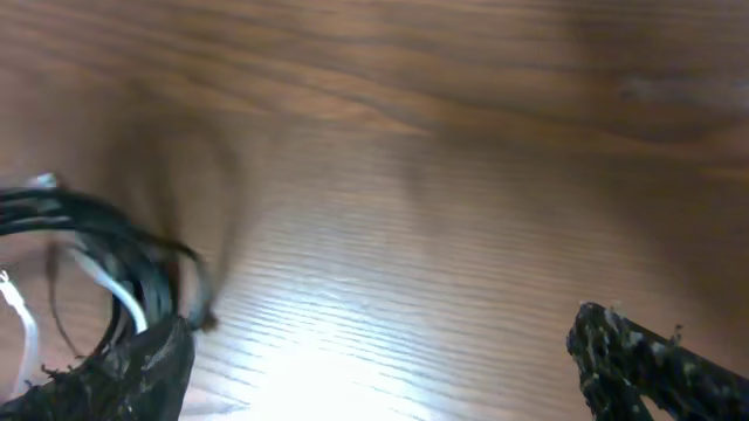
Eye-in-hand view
How far is the coil at pixel (95, 257) from where the fingertips are, in cm? Leave out the unit. 23.2
